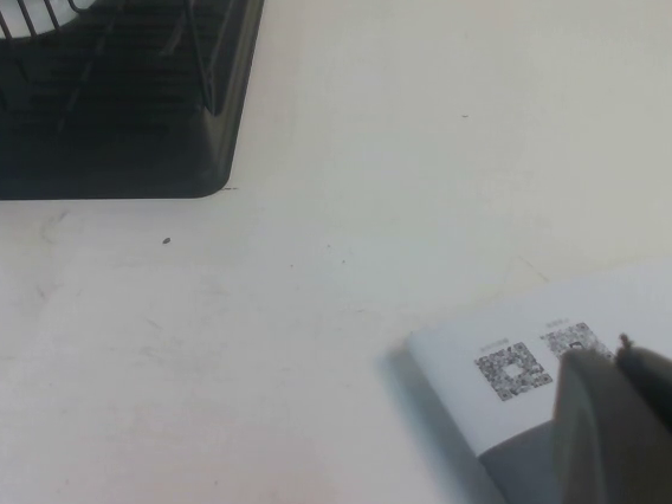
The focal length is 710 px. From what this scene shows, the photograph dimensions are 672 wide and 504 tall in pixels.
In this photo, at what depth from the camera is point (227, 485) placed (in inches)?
9.65

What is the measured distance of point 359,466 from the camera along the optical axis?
0.249 metres

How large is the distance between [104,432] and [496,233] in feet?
0.637

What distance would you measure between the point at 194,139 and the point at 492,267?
15.8 cm

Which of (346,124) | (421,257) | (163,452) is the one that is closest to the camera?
(163,452)

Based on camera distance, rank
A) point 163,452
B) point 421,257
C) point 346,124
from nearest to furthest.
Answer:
point 163,452
point 421,257
point 346,124

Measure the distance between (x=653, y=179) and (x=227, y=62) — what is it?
24.4 centimetres

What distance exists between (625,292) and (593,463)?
223mm

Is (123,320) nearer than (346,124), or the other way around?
(123,320)

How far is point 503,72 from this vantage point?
460 mm

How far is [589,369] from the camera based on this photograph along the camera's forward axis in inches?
4.09

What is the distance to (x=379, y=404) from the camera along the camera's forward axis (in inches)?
10.58

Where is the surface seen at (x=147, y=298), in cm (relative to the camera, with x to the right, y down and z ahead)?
(-8.3, 2.1, 31.6)

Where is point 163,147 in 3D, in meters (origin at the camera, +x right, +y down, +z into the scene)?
(-0.086, -0.052, 0.357)

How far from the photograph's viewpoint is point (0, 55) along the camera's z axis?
1.315 ft

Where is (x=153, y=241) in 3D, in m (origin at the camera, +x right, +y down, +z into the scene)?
(-0.088, -0.005, 0.345)

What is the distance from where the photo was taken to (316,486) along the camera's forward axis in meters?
0.244

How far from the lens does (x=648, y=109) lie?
1.378ft

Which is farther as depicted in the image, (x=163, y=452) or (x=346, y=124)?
(x=346, y=124)

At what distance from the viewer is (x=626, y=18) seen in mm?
513

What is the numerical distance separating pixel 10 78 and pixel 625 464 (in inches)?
15.50

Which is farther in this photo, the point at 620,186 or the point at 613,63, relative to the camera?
the point at 613,63

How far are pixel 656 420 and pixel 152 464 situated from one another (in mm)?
202
